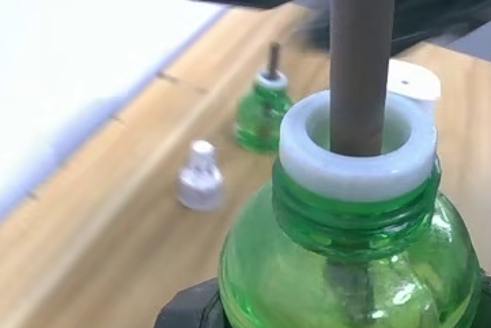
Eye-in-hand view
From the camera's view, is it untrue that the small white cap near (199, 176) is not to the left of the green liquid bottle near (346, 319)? Yes
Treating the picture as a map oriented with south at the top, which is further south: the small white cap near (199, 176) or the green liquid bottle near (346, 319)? The small white cap
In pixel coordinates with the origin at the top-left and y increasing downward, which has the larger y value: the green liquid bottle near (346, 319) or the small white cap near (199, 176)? The green liquid bottle
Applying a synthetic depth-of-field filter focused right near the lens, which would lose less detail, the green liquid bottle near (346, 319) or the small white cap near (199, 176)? The green liquid bottle
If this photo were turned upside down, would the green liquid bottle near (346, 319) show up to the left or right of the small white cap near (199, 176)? Left
